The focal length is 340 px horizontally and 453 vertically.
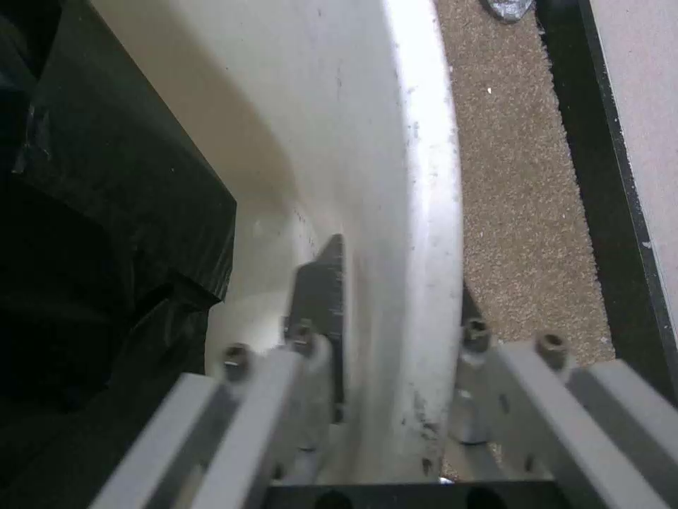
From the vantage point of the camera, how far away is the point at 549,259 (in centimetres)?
36.3

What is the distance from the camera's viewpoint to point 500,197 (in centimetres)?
37.1

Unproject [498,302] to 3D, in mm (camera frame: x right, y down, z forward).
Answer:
(168, 38, 360)

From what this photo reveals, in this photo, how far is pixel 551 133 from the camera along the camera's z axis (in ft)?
1.230

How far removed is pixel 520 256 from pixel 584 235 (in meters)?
0.072

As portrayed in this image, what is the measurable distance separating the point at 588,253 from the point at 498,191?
0.347ft

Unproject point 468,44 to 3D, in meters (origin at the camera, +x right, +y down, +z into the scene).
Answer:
(0.146, -0.180, 0.386)

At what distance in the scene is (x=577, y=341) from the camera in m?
0.350

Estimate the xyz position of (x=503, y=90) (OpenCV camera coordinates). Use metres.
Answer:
(0.184, -0.139, 0.381)

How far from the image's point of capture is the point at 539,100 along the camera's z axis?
0.378 metres

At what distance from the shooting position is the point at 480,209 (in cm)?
37.0

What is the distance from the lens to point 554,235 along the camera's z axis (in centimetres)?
36.5

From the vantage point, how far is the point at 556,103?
37.8 centimetres

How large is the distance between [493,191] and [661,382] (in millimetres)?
197

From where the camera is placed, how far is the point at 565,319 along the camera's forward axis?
1.164ft
